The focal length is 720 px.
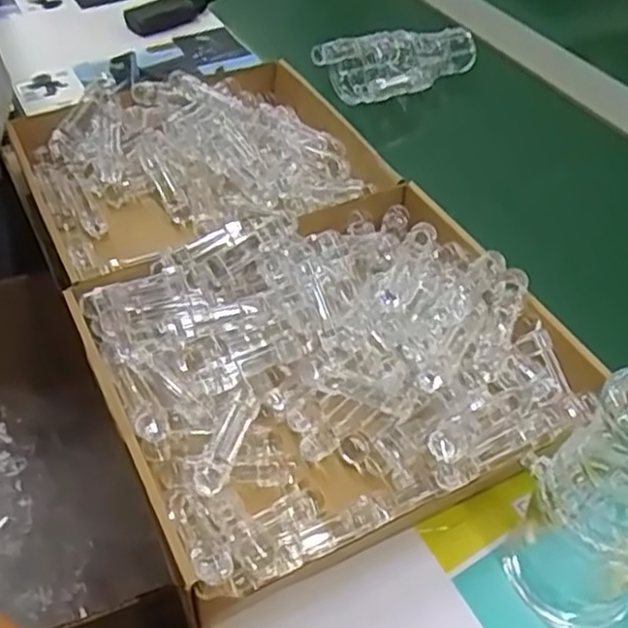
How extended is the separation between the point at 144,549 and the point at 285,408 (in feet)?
1.38

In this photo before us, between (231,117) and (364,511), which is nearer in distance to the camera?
(364,511)

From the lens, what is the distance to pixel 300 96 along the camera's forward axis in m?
0.84

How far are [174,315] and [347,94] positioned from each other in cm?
45.2

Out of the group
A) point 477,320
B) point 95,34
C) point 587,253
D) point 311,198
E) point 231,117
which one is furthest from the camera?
point 95,34

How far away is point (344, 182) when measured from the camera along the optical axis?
68.5cm

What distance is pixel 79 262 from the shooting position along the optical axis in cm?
64.8

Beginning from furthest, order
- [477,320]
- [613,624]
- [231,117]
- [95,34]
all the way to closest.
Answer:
1. [95,34]
2. [231,117]
3. [477,320]
4. [613,624]

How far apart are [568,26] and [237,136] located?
1032 millimetres

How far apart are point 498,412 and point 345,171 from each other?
1.016 feet

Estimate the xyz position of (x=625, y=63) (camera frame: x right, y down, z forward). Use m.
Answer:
(0.616, -0.494, 1.454)

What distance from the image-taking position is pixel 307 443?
0.51 meters

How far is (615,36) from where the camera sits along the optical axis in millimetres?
1422

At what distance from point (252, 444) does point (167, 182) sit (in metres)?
0.33

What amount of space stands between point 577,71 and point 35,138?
75.7 cm

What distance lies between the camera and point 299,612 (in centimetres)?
43.9

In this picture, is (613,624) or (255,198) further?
(255,198)

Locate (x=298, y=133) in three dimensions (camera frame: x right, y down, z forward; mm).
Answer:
(-16, -185, 751)

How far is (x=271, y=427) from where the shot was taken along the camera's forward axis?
0.51 m

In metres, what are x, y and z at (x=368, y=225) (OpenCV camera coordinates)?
(0.047, -0.076, 0.628)

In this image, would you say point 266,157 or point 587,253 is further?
point 587,253

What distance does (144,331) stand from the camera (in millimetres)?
517

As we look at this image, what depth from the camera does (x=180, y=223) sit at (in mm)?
690
